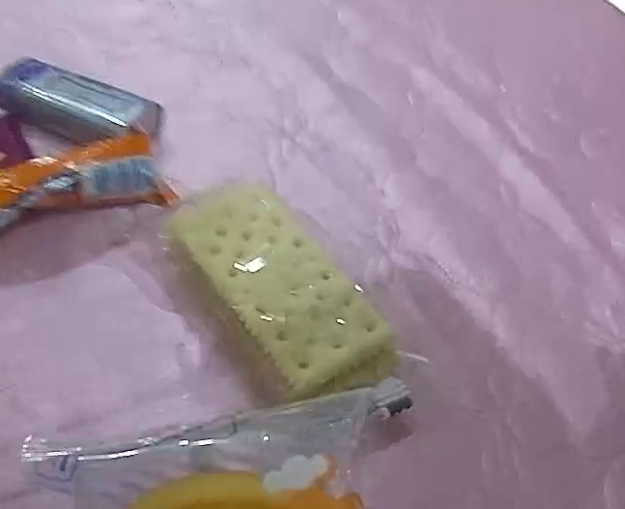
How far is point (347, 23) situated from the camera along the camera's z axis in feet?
1.085

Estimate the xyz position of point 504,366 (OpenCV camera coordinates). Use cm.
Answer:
(6.4, 3.4, 18.6)

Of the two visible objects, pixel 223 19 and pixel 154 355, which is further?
pixel 223 19

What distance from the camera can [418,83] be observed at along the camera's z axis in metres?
0.297

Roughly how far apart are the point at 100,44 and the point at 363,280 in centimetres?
18.8

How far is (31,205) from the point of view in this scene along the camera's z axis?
19.0 centimetres

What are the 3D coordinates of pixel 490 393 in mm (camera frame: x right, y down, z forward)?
(57, 41, 178)

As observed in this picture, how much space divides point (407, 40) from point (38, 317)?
0.261 meters

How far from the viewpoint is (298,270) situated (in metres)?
0.178

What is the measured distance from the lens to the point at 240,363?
0.553ft

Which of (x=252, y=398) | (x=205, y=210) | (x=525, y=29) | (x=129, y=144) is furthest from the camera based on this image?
(x=525, y=29)

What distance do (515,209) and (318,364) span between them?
0.129 metres

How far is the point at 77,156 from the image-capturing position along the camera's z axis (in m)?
0.199

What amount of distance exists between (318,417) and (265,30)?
25.6 cm

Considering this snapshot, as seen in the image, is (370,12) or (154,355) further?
(370,12)

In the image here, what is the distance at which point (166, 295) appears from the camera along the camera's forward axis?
0.180m

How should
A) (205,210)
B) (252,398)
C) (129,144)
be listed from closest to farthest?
(252,398), (205,210), (129,144)

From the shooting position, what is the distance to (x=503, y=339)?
7.62 inches

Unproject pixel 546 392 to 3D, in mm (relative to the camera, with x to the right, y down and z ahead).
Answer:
(79, 42, 183)

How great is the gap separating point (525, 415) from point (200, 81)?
0.644 feet

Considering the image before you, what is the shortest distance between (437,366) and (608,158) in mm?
192

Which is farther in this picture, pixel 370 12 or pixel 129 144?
pixel 370 12

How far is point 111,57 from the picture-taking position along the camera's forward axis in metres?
0.270
